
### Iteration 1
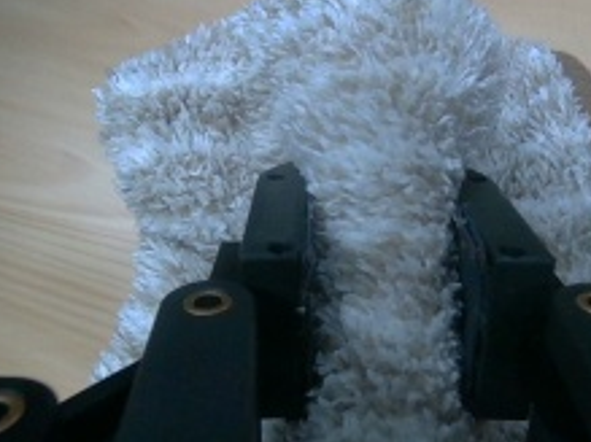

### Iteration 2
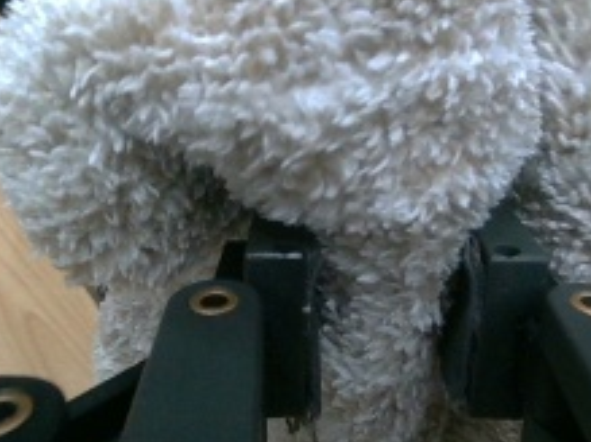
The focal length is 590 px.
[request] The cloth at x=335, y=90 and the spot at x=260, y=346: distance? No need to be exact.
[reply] 3 centimetres.
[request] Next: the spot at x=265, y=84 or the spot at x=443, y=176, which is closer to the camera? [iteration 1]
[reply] The spot at x=443, y=176.
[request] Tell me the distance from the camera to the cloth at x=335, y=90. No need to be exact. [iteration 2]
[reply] 8 centimetres.
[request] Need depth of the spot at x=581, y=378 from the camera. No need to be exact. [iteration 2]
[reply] 6 centimetres.
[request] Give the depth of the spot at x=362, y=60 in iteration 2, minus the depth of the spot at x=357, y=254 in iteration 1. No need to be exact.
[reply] -2 centimetres.
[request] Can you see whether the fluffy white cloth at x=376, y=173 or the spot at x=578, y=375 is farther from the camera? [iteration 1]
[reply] The fluffy white cloth at x=376, y=173.
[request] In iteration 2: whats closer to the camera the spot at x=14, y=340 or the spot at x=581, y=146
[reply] The spot at x=581, y=146.
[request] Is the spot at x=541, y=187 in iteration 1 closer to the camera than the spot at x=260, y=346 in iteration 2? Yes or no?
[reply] No.
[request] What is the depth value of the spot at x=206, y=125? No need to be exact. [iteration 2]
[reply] 8 centimetres.
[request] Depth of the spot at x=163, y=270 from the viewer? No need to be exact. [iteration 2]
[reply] 10 centimetres.
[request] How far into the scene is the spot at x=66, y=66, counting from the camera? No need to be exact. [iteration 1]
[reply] 22 centimetres.
